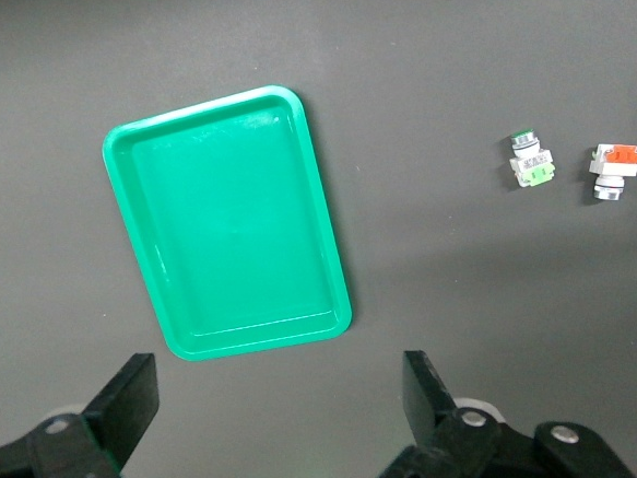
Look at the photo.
Q: How far to the left or right of where the gripper is pointing is the green button at (531, 159) in centimeters? Answer in JSON. Count right as positive.
A: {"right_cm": 26.5}
Q: Is the gripper's aim off the green tray at (227, 222) by no more than 4 centimeters? Answer in JSON.
A: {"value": false}
Q: Along the direction of approach, how far does the green button at (531, 159) lie ahead of the tips in centimeters? Answer in JSON.
A: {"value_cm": 32.8}
Q: I'm the arm. In my wrist camera, how far is the green button at (531, 159) above or below where I'm pointing in centimeters? Answer in JSON. Use signs: + is down.
A: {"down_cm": -10.4}
